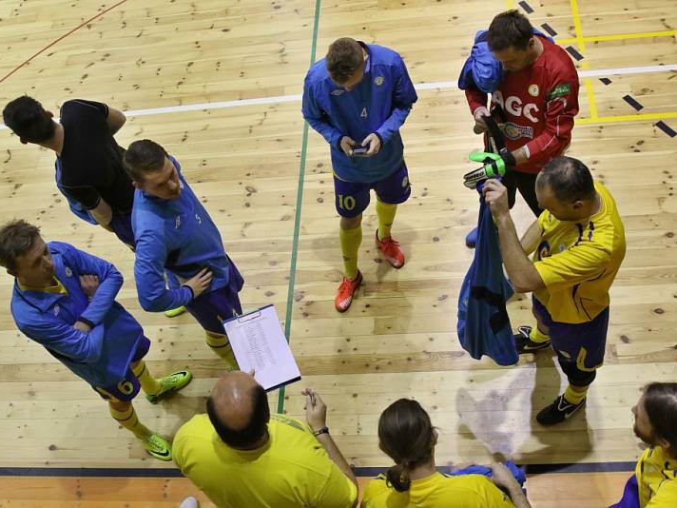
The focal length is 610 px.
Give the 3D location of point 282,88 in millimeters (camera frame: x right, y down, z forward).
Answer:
(-515, -1529, 5634)

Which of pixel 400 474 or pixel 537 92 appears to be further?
pixel 537 92

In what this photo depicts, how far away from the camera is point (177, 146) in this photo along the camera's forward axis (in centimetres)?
543

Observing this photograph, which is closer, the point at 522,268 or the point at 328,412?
the point at 522,268

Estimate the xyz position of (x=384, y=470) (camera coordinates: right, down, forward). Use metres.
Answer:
(0.27, 1.27, 3.56)

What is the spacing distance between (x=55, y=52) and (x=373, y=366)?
4925 millimetres

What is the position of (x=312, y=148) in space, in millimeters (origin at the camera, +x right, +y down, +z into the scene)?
(-223, -895, 5180)

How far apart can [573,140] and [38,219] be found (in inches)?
175

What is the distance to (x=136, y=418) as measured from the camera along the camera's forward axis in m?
3.64

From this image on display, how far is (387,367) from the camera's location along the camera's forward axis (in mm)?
3976

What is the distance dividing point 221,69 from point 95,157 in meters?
2.77

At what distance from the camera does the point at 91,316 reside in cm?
303

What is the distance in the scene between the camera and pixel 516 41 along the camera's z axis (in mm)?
2997

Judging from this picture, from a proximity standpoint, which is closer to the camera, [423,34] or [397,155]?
[397,155]

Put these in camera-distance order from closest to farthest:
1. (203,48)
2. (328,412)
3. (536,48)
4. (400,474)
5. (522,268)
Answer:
(400,474)
(522,268)
(536,48)
(328,412)
(203,48)

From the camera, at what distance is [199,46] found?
612cm

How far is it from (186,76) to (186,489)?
391 cm

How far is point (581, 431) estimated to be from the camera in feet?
11.6

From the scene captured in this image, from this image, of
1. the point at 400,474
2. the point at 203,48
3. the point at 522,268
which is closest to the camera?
the point at 400,474

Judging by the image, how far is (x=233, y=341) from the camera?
3208mm

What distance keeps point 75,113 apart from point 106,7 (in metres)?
3.99

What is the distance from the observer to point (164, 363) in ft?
14.0

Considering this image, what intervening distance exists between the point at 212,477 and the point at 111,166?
1.98 m
